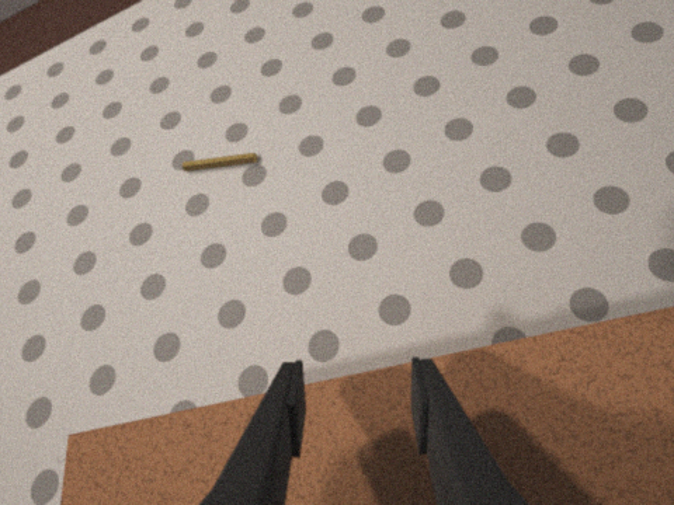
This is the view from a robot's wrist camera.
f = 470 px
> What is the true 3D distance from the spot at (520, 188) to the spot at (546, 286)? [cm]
about 4.8 centimeters
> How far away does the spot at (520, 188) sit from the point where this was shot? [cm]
about 21.0 centimeters
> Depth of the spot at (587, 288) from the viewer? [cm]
about 18.5 centimeters
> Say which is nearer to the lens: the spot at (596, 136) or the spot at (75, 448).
the spot at (75, 448)
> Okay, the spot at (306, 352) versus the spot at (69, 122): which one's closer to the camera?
the spot at (306, 352)
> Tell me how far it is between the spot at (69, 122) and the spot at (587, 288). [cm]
about 31.9 centimeters
